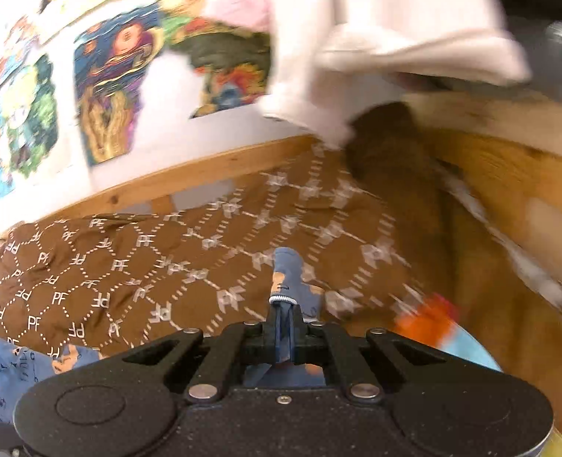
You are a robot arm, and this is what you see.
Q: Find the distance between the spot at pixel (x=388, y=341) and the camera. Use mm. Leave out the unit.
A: 79
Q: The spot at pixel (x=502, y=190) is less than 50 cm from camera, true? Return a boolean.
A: True
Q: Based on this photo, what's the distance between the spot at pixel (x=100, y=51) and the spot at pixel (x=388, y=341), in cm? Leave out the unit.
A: 75.1
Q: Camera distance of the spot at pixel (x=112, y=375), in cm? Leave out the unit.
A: 5.3
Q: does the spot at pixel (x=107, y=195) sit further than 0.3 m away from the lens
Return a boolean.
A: True
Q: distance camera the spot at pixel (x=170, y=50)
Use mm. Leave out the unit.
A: 481
